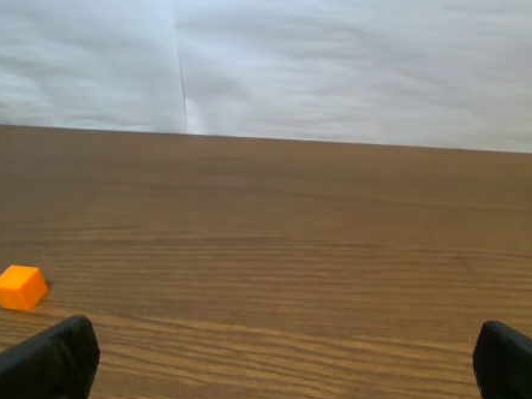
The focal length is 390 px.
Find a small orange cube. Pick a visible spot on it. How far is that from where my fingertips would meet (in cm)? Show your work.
Where the fingertips would meet: at (283, 341), depth ≈ 9.9 cm
Small orange cube: at (18, 287), depth ≈ 32.0 cm
Ahead = object depth − fingertip depth = 32.0 − 9.9 = 22.1 cm
Right of the fingertips ≈ -21.6 cm
Down from the fingertips ≈ 2.5 cm
Straight-line distance = √(ahead² + right² + down²) = √(22.1² + (-21.6)² + 2.5²) = 31.0 cm
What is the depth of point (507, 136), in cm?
59.9
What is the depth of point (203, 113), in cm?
63.3
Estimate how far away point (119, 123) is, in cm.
66.1
